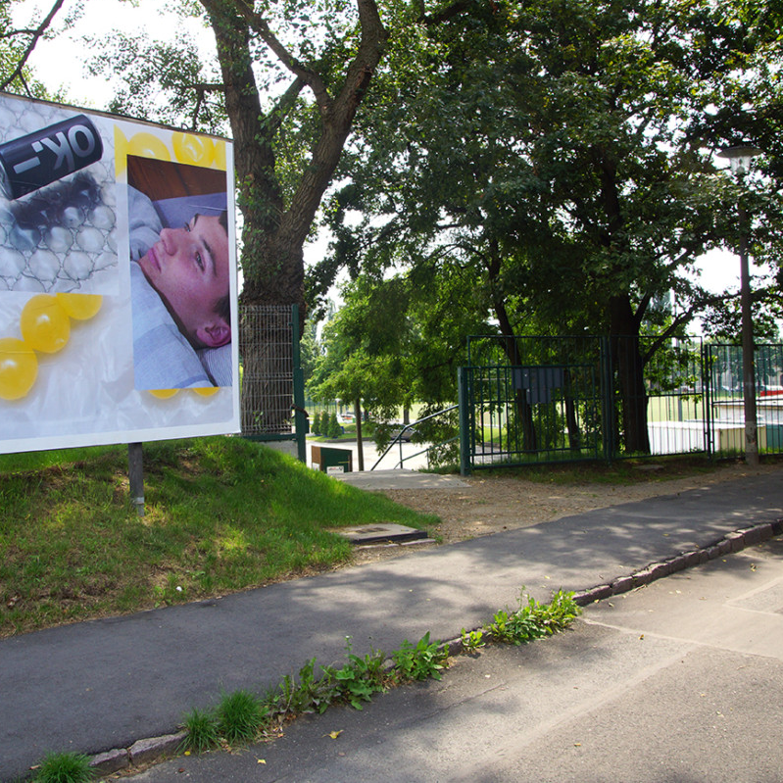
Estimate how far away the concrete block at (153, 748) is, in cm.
381.1
